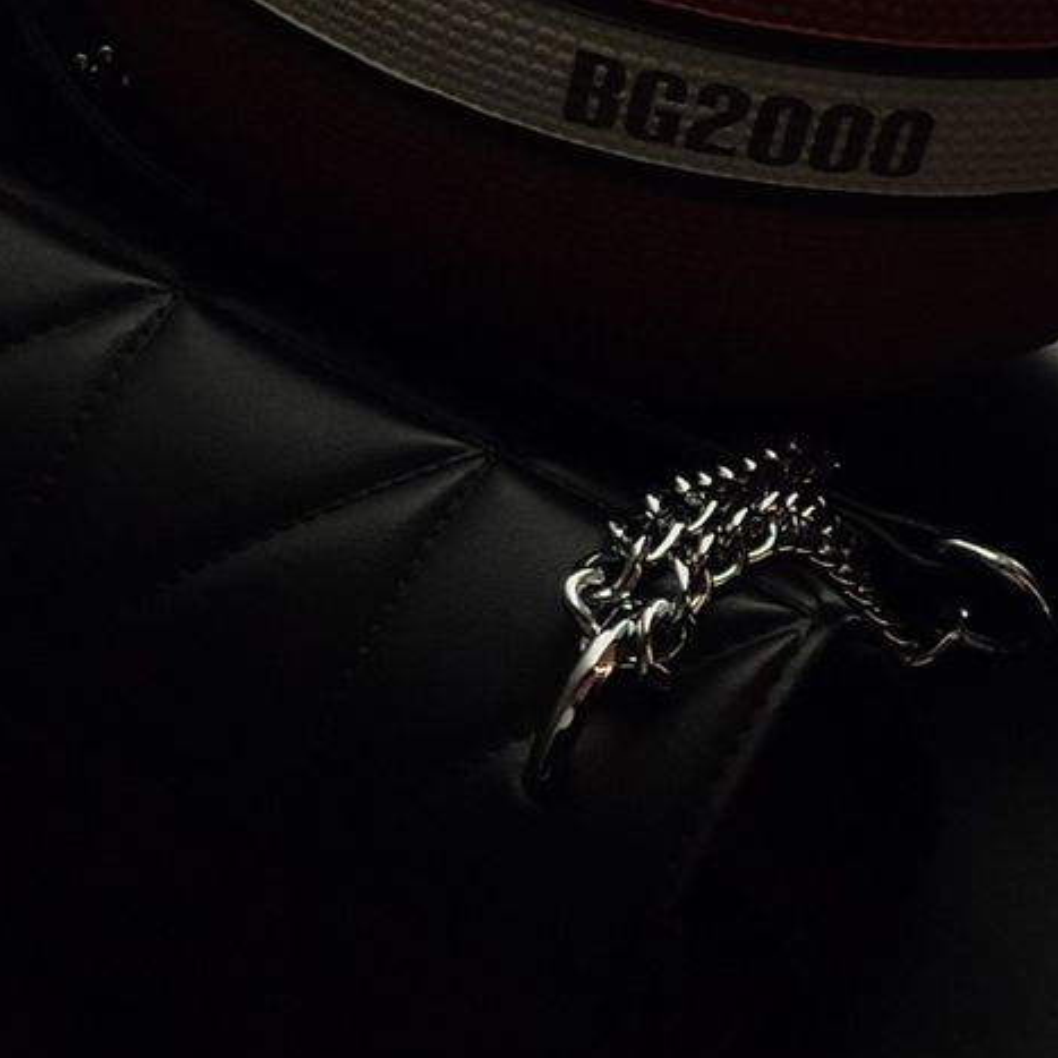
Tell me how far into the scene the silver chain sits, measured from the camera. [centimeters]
55.2 centimeters.

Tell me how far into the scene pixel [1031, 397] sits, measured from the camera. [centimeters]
68.4 centimeters.

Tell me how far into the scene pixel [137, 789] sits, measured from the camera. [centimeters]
54.8 centimeters.

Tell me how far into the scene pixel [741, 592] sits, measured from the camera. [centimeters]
54.4 centimeters.

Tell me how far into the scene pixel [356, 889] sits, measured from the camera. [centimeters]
53.5 centimeters.

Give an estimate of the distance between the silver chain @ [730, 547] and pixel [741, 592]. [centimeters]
1.1 centimeters.

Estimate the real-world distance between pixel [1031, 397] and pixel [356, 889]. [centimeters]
20.1 centimeters.

